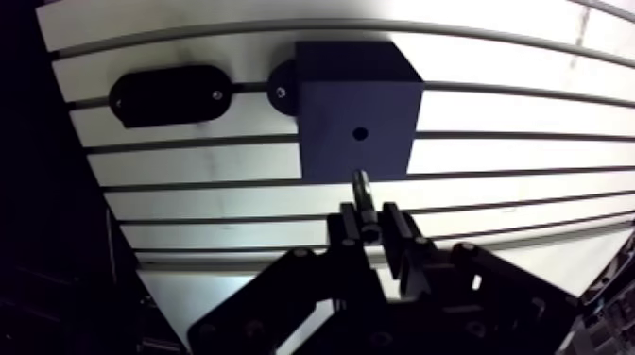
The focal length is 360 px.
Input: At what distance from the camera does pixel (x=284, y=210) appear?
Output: 36.6 cm
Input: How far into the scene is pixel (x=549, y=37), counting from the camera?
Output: 24.5 cm
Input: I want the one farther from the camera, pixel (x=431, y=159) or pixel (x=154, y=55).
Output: pixel (x=431, y=159)
